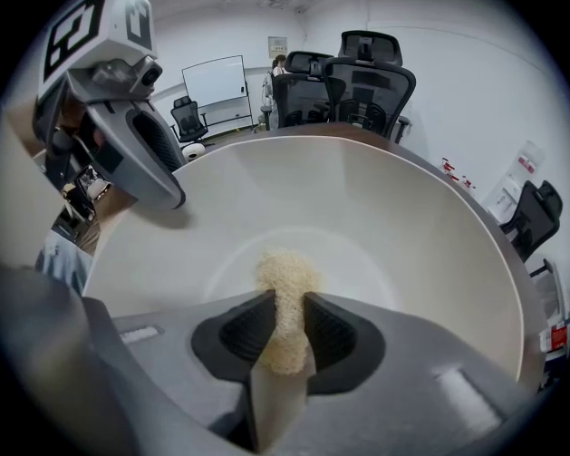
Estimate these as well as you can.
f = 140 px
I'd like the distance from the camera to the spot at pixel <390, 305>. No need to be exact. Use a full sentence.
Measured from the camera, the spot at pixel <390, 305> is 11 cm away.
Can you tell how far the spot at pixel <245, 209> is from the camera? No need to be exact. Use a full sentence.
From the lens, the spot at pixel <245, 209> is about 16 cm away.
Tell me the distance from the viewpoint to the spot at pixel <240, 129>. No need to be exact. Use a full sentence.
Looking through the camera, the spot at pixel <240, 129> is about 272 cm away.
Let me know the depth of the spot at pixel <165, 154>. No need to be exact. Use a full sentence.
The range from the camera to the spot at pixel <165, 154> is 10 cm.
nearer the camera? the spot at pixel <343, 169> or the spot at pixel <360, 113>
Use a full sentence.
From the camera's viewpoint, the closer of the spot at pixel <343, 169> and the spot at pixel <360, 113> is the spot at pixel <343, 169>.
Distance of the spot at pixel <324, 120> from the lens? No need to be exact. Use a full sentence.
From the viewpoint of this photo, the spot at pixel <324, 120> is 99 cm away.
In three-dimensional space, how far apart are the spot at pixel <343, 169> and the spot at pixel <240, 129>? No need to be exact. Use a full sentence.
The segment joining the spot at pixel <343, 169> and the spot at pixel <240, 129> has a length of 360 cm.
